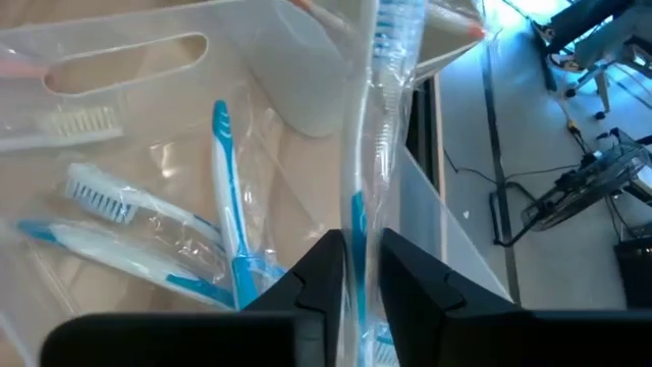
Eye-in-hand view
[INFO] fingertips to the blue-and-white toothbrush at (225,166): 0.077 m
